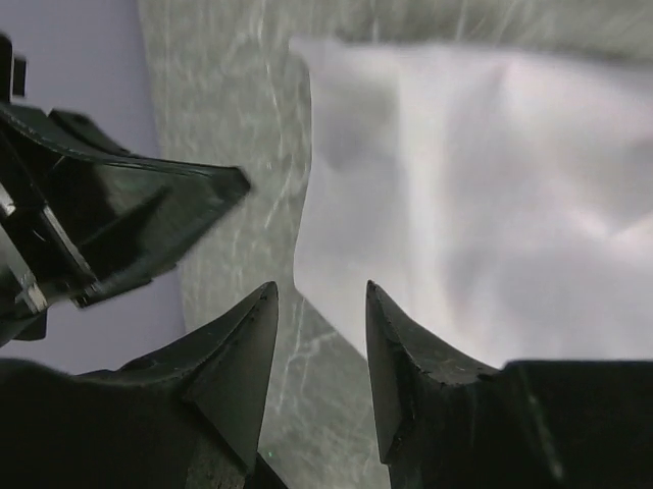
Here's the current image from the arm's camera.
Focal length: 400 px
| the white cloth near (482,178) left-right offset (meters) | 0.086 right |
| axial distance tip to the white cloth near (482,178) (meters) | 0.089 |
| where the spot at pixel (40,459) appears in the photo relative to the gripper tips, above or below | below |
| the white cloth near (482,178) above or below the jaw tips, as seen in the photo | above |
